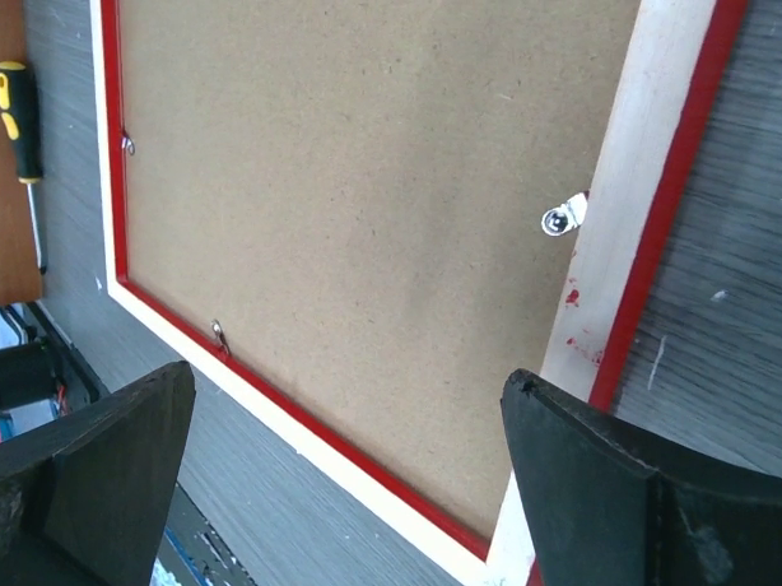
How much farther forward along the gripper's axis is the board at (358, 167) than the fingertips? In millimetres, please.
91

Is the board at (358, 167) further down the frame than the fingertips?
no

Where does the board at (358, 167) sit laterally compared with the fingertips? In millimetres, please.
4 right

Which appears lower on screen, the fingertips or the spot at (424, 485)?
the spot at (424, 485)

